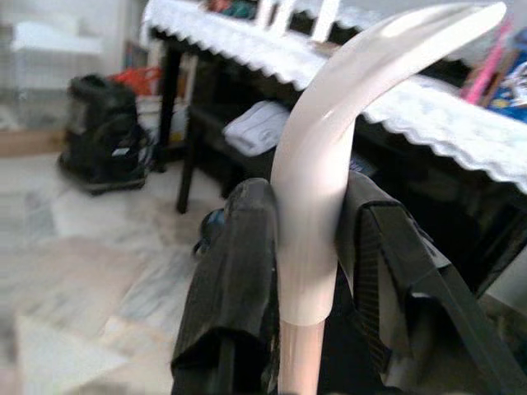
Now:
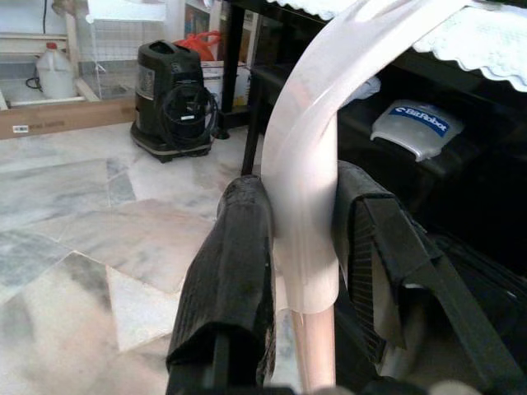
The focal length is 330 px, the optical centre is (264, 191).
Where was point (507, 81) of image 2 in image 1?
[404, 133]
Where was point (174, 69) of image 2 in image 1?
[107, 103]
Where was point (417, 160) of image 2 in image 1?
hidden
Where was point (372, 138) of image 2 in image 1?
hidden
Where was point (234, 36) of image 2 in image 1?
[172, 74]
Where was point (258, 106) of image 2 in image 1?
[194, 142]
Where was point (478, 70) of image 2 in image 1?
[384, 122]
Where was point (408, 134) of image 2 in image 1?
hidden
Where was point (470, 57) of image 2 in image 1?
[377, 110]
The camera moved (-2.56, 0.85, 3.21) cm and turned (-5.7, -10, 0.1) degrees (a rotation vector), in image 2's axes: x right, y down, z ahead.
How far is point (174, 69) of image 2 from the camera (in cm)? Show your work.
In image 1: (107, 103)
Lens distortion: small
Without the rotation = (107, 103) rotated by (5.7, 10, -0.1) degrees = (169, 74)
Shift in x = 169 − 174 = -5 px, too small to triangulate
Estimated depth ≈ 118.7 cm
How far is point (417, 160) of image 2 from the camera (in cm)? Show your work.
In image 1: hidden, so can't triangulate
Estimated depth ≈ 78.5 cm
